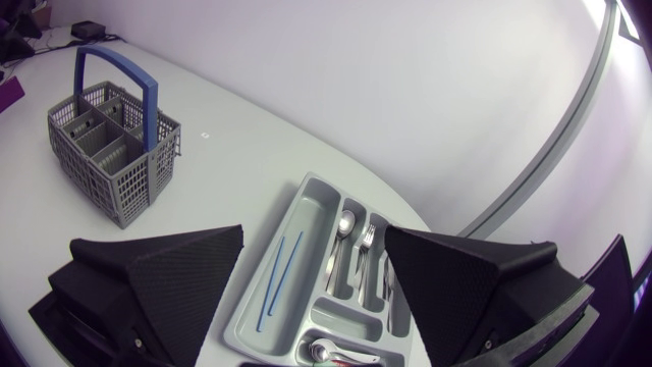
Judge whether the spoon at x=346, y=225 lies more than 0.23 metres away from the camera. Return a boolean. true
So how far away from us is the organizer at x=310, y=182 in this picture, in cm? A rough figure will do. approximately 47 centimetres
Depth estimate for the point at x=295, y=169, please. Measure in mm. approximately 562 millimetres
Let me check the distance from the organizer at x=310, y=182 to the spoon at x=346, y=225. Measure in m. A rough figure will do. approximately 0.12 metres
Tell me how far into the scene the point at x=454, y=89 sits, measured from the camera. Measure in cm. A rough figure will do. approximately 59 centimetres
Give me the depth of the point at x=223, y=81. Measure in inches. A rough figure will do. approximately 28 inches
